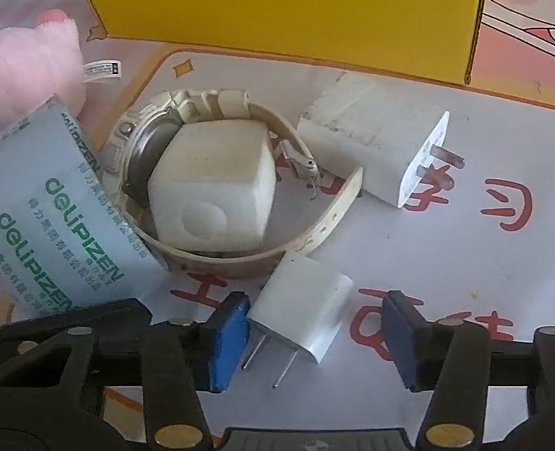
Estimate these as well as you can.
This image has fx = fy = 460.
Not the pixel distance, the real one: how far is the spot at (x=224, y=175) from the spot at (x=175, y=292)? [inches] 2.2 in.
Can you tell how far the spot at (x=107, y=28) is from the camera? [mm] 279 mm.
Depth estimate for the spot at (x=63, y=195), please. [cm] 12.5 cm.
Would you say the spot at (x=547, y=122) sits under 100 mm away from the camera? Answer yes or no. No.
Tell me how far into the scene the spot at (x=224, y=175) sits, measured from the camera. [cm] 16.3 cm.
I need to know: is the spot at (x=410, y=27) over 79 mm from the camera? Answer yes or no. Yes.
